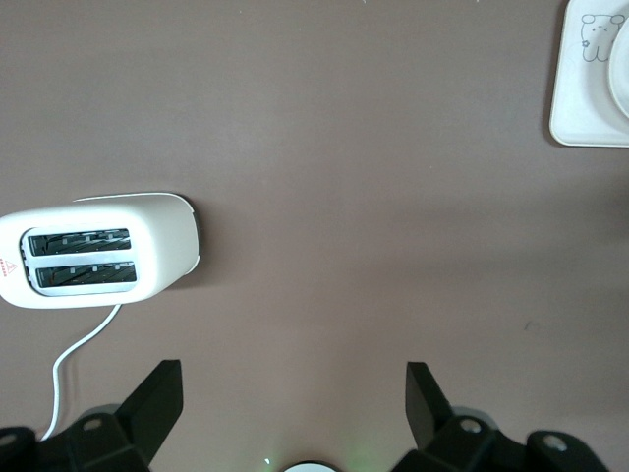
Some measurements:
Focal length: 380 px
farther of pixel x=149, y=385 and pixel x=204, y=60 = pixel x=204, y=60
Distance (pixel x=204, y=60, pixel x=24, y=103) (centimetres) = 29.0
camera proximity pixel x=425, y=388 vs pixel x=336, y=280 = pixel x=425, y=388
